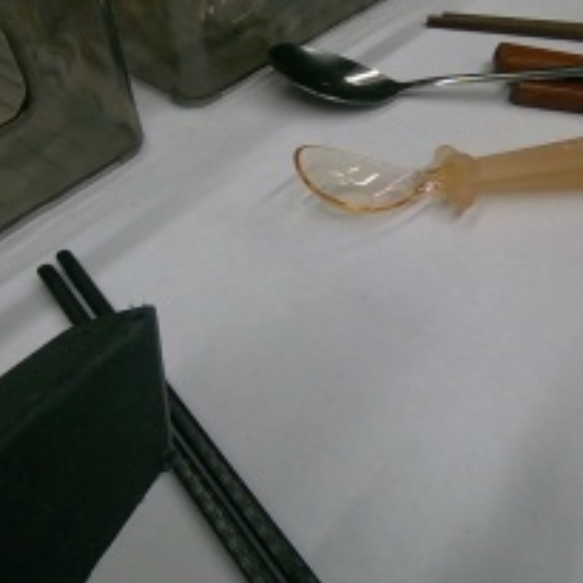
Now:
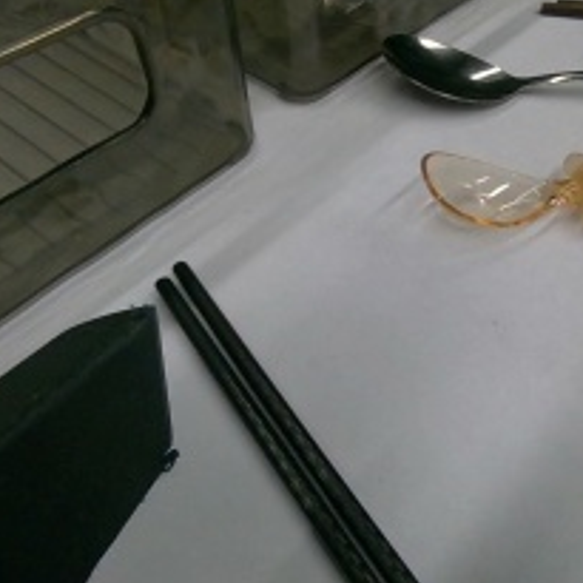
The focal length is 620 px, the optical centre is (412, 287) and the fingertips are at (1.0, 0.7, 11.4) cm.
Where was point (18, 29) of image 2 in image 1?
out of view
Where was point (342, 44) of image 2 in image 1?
[232, 52]
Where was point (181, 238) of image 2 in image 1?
[68, 230]
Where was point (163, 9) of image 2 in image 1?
[38, 10]
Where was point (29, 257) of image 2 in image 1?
out of view
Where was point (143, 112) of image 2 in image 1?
[22, 108]
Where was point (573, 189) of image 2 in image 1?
[440, 177]
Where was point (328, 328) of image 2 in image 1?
[207, 307]
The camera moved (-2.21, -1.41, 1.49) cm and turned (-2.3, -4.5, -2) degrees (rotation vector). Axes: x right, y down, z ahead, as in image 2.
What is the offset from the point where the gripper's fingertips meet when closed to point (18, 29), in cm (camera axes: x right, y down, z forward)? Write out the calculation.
Match in image 1: out of view, so can't triangulate
Depth by eye: about 12.2 cm
Right of the camera = (x - centre x) * depth / focal length = (18 - 412) * 12.2 / 620 = -7.8 cm
Down from the camera = (y - centre y) * depth / focal length = (29 - 287) * 12.2 / 620 = -5.1 cm
Offset = (right, down, depth) - fingertips = (-7.8, -5.1, 12.2) - (1.0, 0.7, 11.4) = (-8.8, -5.8, 0.8) cm
Would the fingertips close on that exact spot? no
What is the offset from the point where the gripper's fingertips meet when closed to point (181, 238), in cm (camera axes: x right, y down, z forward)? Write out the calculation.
Match in image 1: (68, 230)
Lens distortion: small
Corrected for the turn = (68, 230) rotated by (2.3, 4.5, 2) degrees = (130, 197)
Parallax in x = 130 - 181 = -51 px
Pixels from centre = 130 - 412 = -282 px
Depth = (focal length * move right - pixels from centre * move ahead) / parallax = (620 * (-2.21) - (-282) * 1.49) / (-51) = (-1370.2 - (-420.18)) / (-51) = -950.02 / (-51) = 18.6 cm
Right of the camera = (x - centre x) * depth / focal length = (181 - 412) * 18.6 / 620 = -6.9 cm
Down from the camera = (y - centre y) * depth / focal length = (238 - 287) * 18.6 / 620 = -1.5 cm
Offset = (right, down, depth) - fingertips = (-6.9, -1.5, 18.6) - (1.0, 0.7, 11.4) = (-7.9, -2.2, 7.2) cm
Would the fingertips close on that exact spot? no
